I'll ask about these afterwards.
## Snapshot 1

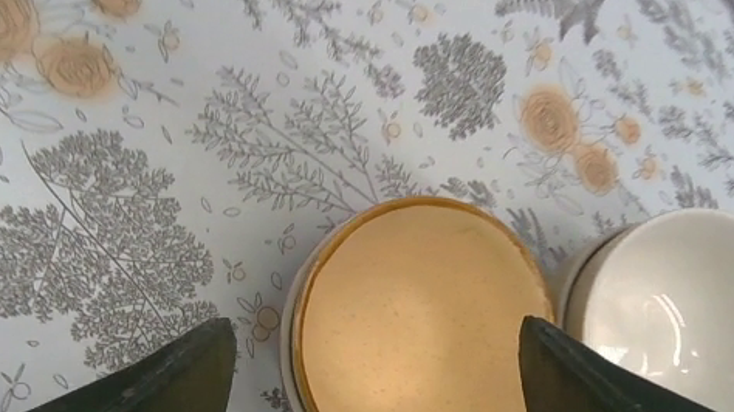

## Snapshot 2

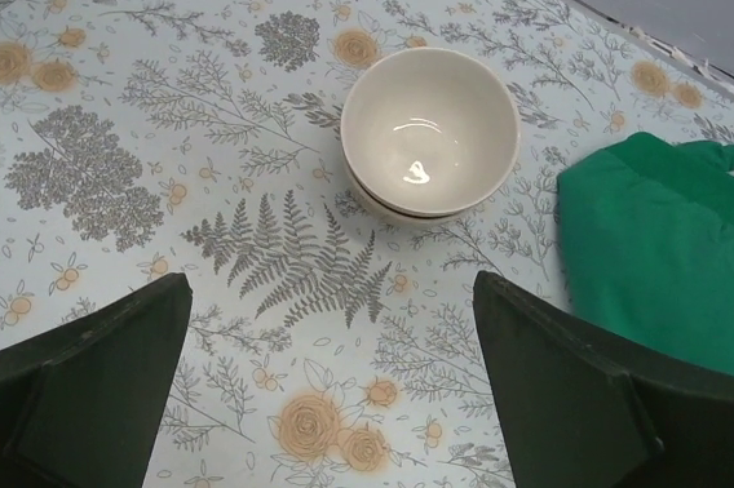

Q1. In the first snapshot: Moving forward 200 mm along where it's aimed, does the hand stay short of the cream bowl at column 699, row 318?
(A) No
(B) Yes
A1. A

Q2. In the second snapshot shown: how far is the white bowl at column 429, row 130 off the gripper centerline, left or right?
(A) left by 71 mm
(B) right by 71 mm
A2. B

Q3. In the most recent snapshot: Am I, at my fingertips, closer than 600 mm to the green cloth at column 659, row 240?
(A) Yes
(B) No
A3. A

